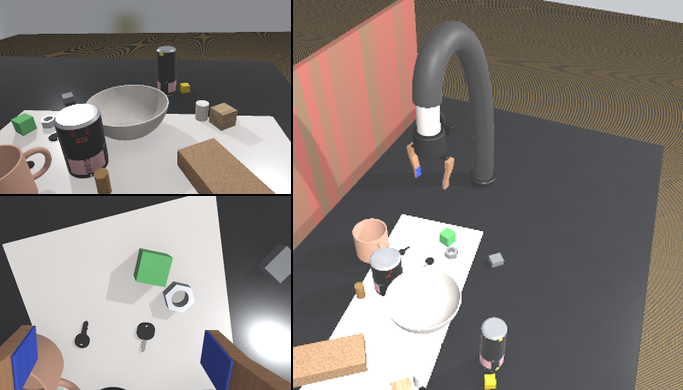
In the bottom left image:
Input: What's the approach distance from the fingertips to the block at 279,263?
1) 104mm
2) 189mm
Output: 2)
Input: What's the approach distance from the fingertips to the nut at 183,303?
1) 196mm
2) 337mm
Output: 1)
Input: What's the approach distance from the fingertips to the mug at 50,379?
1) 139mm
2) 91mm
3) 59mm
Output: 1)
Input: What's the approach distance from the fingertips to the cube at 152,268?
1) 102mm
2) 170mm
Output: 2)
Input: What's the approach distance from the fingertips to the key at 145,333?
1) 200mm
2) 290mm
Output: 1)
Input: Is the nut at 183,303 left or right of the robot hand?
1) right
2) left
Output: 1)
